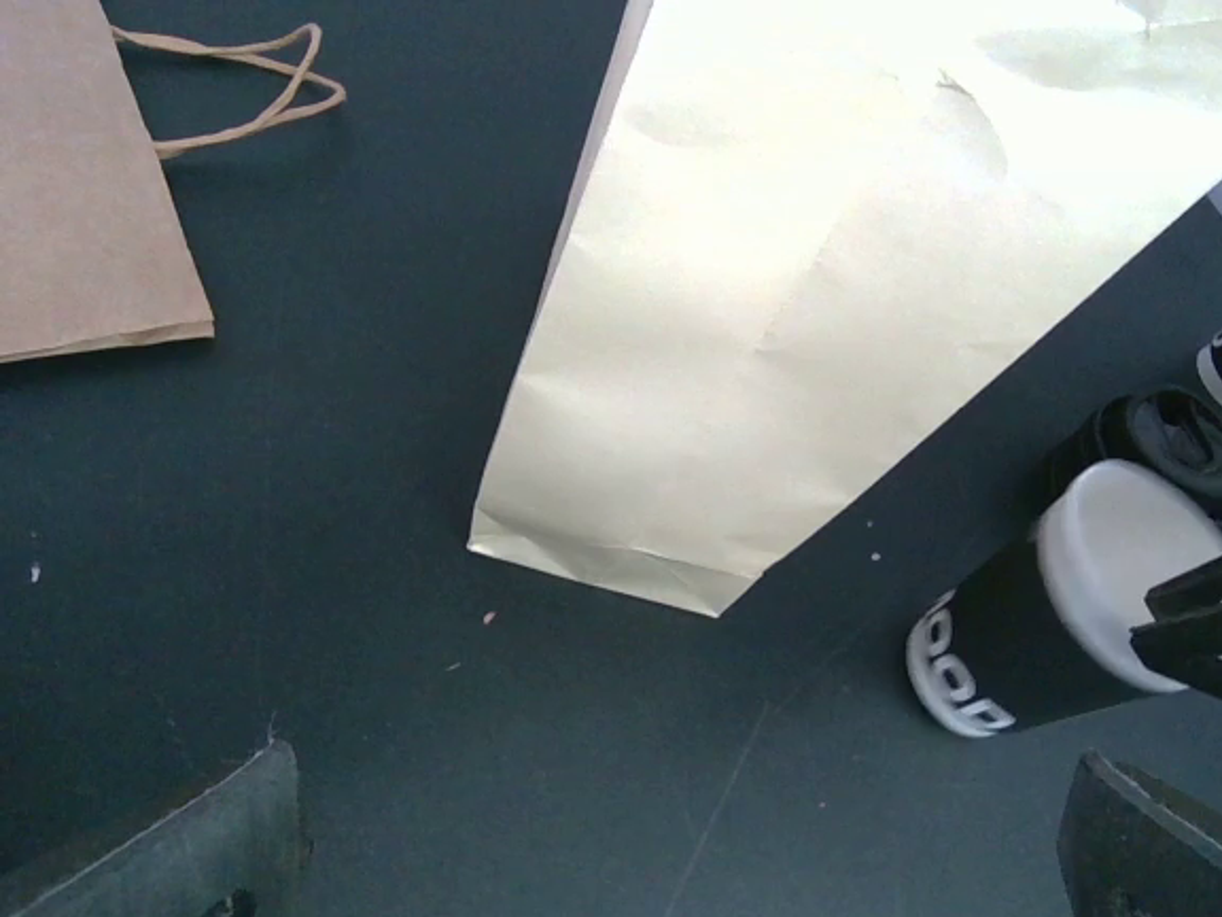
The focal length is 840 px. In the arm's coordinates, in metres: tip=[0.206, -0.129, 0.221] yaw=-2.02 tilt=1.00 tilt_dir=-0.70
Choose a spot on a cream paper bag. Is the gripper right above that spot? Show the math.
Cream paper bag: at (849, 279)
Where the gripper would land: (452, 913)
Offset right in the image ≈ 0.049 m
Offset up in the image ≈ 0.125 m
Image right, in the arm's axes = (cos(yaw), sin(yaw)) = (cos(-2.02), sin(-2.02)) = (-0.434, -0.901)
Image up, in the arm's axes = (-sin(yaw), cos(yaw)) = (0.901, -0.434)
Move = offset right × image right + offset up × image up = 0.049 × (-0.434, -0.901) + 0.125 × (0.901, -0.434) = (0.091, -0.098) m
New position = tip + move = (0.206, -0.129) + (0.091, -0.098) = (0.297, -0.227) m
Length of the move = √(0.091² + (-0.098)²) = 0.134 m
Lined up (within 0.02 m)? 0.134 ≥ 0.02, so no
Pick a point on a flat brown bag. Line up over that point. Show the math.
Flat brown bag: at (85, 189)
Where the gripper would land: (452, 913)
Offset right in the image ≈ -0.179 m
Offset up in the image ≈ 0.249 m
Image right, in the arm's axes = (cos(yaw), sin(yaw)) = (cos(-2.02), sin(-2.02)) = (-0.434, -0.901)
Image up, in the arm's axes = (-sin(yaw), cos(yaw)) = (0.901, -0.434)
Move = offset right × image right + offset up × image up = -0.179 × (-0.434, -0.901) + 0.249 × (0.901, -0.434) = (0.302, 0.053) m
New position = tip + move = (0.206, -0.129) + (0.302, 0.053) = (0.508, -0.076) m
Length of the move = √(0.302² + 0.053²) = 0.307 m
Lined up to begin with (within 0.02 m)? 0.307 ≥ 0.02, so no
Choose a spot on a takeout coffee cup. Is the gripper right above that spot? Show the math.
Takeout coffee cup: at (1125, 563)
Where the gripper would land: (452, 913)
Offset right in the image ≈ 0.196 m
Offset up in the image ≈ 0.108 m
Image right, in the arm's axes = (cos(yaw), sin(yaw)) = (cos(-2.02), sin(-2.02)) = (-0.434, -0.901)
Image up, in the arm's axes = (-sin(yaw), cos(yaw)) = (0.901, -0.434)
Move = offset right × image right + offset up × image up = 0.196 × (-0.434, -0.901) + 0.108 × (0.901, -0.434) = (0.012, -0.223) m
New position = tip + move = (0.206, -0.129) + (0.012, -0.223) = (0.218, -0.352) m
Length of the move = √(0.012² + (-0.223)²) = 0.223 m
Lined up (within 0.02 m)? 0.223 ≥ 0.02, so no
